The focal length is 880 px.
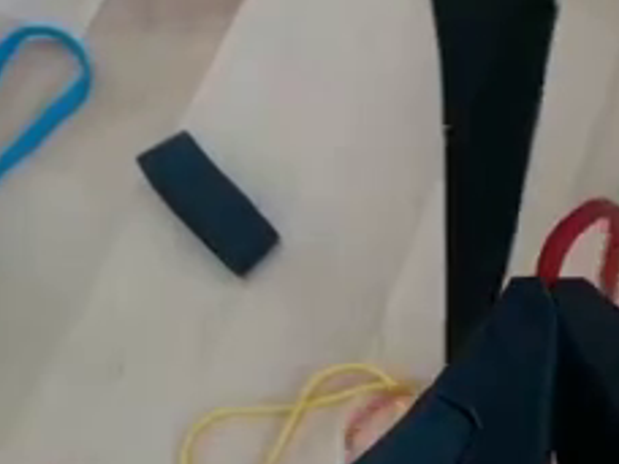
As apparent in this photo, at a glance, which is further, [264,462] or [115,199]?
[115,199]

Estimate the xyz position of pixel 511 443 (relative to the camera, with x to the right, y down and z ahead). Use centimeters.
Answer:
(1.5, 1.6, 6.5)

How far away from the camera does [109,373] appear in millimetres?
296

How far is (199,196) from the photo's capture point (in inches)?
11.57

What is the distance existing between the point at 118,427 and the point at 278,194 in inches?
3.57

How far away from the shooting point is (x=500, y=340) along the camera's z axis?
84mm

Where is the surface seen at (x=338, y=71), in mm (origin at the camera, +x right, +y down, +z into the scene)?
(11, -59, 324)

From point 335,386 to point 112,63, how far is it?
142 mm

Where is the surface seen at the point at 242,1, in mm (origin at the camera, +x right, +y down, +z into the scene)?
(-24, -88, 335)

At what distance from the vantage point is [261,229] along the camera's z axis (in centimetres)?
29.5

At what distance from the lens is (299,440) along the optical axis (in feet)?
0.94

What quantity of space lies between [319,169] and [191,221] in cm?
4.9

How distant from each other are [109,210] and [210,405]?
7.5 centimetres

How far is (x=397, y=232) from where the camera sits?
0.30 m

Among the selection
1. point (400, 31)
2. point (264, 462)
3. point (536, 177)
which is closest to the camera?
point (264, 462)

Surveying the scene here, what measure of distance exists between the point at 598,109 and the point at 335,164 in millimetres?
100

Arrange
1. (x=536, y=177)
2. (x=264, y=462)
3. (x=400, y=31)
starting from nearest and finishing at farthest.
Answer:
1. (x=264, y=462)
2. (x=536, y=177)
3. (x=400, y=31)

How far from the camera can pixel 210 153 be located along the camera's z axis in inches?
12.47

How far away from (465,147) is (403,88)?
21.6 centimetres

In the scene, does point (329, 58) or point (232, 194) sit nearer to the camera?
point (232, 194)

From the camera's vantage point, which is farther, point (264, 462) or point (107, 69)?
point (107, 69)

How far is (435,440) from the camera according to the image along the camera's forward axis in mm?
66

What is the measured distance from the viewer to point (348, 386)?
290mm
